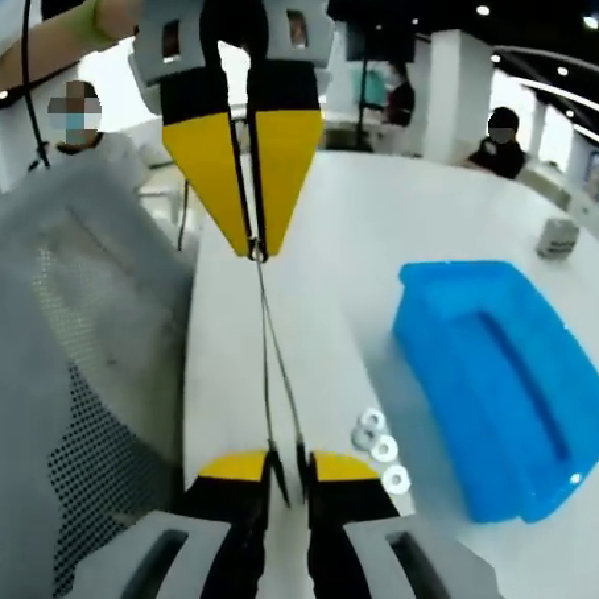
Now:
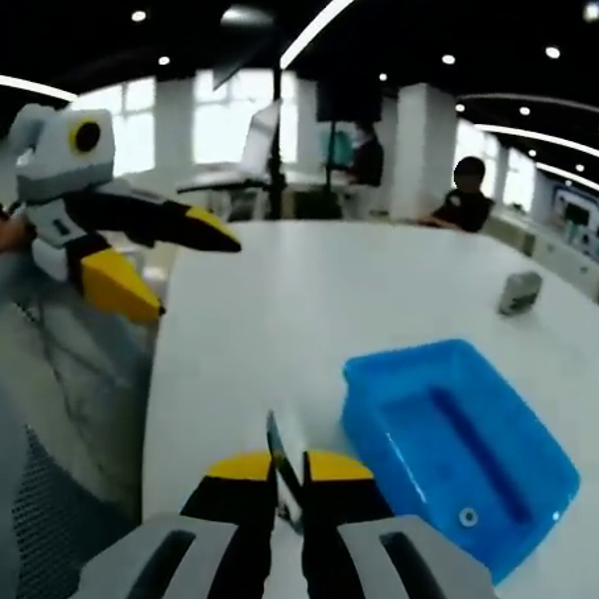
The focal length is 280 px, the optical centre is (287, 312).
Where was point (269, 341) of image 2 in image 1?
[316, 254]
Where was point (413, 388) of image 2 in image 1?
[463, 306]
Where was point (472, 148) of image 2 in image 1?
[508, 100]
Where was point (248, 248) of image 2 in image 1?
hidden
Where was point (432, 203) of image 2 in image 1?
[466, 149]
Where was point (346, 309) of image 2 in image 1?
[390, 230]
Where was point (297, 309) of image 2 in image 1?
[342, 227]
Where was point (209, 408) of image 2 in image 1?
[257, 317]
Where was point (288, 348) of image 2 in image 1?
[335, 262]
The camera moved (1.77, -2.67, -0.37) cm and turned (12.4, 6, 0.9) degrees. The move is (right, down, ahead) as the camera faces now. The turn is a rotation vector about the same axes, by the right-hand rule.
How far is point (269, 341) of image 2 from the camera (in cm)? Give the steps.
Same point in image 1: (316, 254)
Lens distortion: small
Without the rotation = (316, 254) rotated by (-12.4, -6, -0.9) degrees = (286, 315)
Disparity in y = 315 − 341 = -26 px
Pixels from centre = 315 − 312 = 3 px
Depth = (focal length × move down − pixels from centre × move ahead) ÷ disparity = (280 × (-2.67) − 3 × (-0.37)) ÷ (-26) = (-747.6 − (-1.11)) ÷ (-26) = -746.49 ÷ (-26) = 28.7 cm
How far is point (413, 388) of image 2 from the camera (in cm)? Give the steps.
Same point in image 1: (463, 306)
Lens distortion: too large to triangulate
Estimated depth ≈ 21.2 cm
